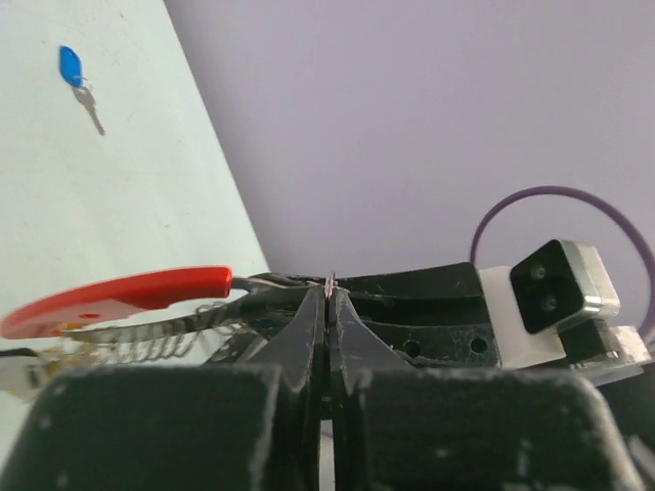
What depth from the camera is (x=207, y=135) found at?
2.254 feet

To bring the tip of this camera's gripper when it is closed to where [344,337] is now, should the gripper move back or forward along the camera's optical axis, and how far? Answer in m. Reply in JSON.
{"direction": "back", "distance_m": 0.053}

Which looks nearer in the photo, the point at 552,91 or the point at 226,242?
the point at 226,242

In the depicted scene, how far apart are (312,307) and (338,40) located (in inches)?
29.01

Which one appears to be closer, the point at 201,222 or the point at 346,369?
the point at 346,369

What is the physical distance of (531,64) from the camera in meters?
0.68

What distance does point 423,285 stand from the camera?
21.4 centimetres

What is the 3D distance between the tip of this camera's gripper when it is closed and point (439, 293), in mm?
87

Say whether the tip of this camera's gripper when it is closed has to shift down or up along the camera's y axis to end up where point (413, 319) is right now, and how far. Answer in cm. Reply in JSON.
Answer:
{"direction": "down", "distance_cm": 1.9}

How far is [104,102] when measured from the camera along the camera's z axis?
1.465 ft

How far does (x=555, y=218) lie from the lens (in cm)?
72.2

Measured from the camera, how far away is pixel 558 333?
0.21 m

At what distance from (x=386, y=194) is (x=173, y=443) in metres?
0.75

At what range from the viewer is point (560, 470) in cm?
3.0

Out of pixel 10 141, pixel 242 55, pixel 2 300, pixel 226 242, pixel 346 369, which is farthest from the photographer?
pixel 242 55

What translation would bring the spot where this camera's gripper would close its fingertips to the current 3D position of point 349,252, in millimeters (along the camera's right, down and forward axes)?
(39, -11, 647)

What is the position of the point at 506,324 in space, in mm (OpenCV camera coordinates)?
(97, 42, 221)

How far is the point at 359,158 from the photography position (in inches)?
30.02

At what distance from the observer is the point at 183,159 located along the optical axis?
1.905 feet

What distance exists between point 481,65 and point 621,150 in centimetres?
28.2

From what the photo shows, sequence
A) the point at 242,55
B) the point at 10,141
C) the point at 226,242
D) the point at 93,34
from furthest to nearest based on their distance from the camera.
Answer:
the point at 242,55
the point at 226,242
the point at 93,34
the point at 10,141

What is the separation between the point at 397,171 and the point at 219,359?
0.47 meters

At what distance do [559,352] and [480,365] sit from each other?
4.9cm

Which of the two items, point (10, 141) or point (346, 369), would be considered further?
point (10, 141)

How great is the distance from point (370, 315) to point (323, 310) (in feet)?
0.29

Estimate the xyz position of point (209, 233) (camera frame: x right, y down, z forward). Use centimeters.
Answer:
(-17.6, -2.2, 57.7)

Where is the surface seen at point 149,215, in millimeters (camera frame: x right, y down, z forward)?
(-208, -38, 457)
